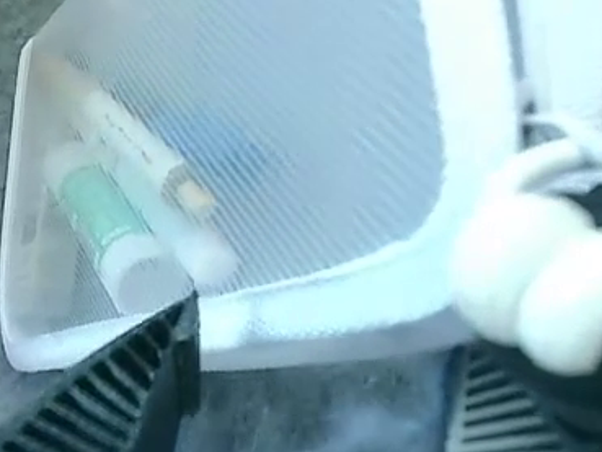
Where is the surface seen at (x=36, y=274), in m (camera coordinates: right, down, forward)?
(-0.094, 0.018, 0.255)

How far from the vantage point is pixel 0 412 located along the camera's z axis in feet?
0.810

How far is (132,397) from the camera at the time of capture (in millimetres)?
103

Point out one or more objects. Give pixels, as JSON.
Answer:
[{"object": "ring", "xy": [589, 247]}, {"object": "stationery", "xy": [115, 206]}]

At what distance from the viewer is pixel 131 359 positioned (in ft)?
0.362

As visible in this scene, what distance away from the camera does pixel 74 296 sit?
9.84 inches

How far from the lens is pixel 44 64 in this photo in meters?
0.279

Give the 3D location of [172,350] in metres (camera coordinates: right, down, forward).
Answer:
(-0.020, 0.020, 0.116)

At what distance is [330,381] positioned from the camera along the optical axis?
223 mm

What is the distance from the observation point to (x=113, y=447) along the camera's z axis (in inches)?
3.67

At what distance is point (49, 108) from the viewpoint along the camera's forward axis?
27.2 centimetres
